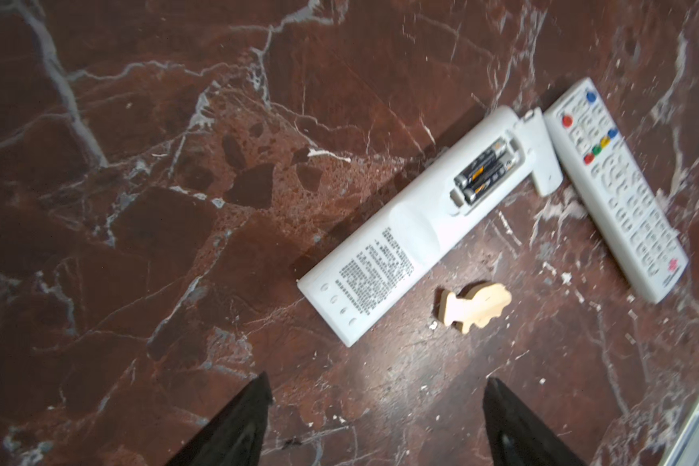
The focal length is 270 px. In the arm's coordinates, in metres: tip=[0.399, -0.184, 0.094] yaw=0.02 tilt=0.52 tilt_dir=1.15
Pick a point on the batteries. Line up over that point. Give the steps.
Batteries: at (488, 175)
Where the gripper would land: (345, 331)
Offset right in the image ≈ 0.097 m
Offset up in the image ≈ 0.092 m
Image right, in the arm's axes = (cos(yaw), sin(yaw)) = (cos(0.02), sin(0.02)) = (1.000, 0.020)
Image up, in the arm's axes = (-sin(yaw), cos(yaw)) = (-0.020, 1.000)
Move = offset right × image right + offset up × image up = 0.097 × (1.000, 0.020) + 0.092 × (-0.020, 1.000) = (0.095, 0.094) m
New position = tip + move = (0.399, -0.184) + (0.095, 0.094) = (0.494, -0.090) m
Distance to move = √(0.095² + 0.094²) = 0.134 m
Lined up before moving (within 0.02 m)? 0.134 ≥ 0.02, so no
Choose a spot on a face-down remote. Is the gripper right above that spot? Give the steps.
Face-down remote: at (409, 233)
Where the gripper would land: (345, 331)
Offset right in the image ≈ 0.040 m
Offset up in the image ≈ 0.055 m
Image right, in the arm's axes = (cos(yaw), sin(yaw)) = (cos(0.02), sin(0.02)) = (1.000, 0.020)
Image up, in the arm's axes = (-sin(yaw), cos(yaw)) = (-0.020, 1.000)
Move = offset right × image right + offset up × image up = 0.040 × (1.000, 0.020) + 0.055 × (-0.020, 1.000) = (0.039, 0.056) m
New position = tip + move = (0.399, -0.184) + (0.039, 0.056) = (0.438, -0.128) m
Distance to move = √(0.039² + 0.056²) = 0.068 m
Lined up (within 0.02 m)? 0.068 ≥ 0.02, so no
